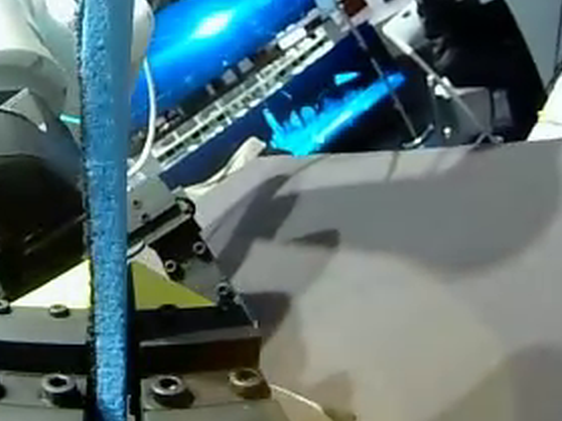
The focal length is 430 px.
Question: In the actual world, the insole seen at 107,33 is how far from the spot at pixel 303,99? Answer in a sentence.
Answer: It's about 246.0 centimetres.

Question: Please report the distance between the lens and the insole seen at 107,33. Tell me briefly.
Answer: Approximately 5.8 centimetres.

Question: am i right that the spot at pixel 37,172 is further from camera than the spot at pixel 196,29
Answer yes or no.
Answer: No.

Question: For this photo, is the spot at pixel 208,61 or the spot at pixel 361,405 closer to the camera? Answer in a sentence.
Answer: It looks like the spot at pixel 361,405 is nearer.

Question: Work out how far the spot at pixel 403,379 is from the camera's viewpoint. Answer in a sentence.
Answer: The spot at pixel 403,379 sits about 22.2 centimetres away.

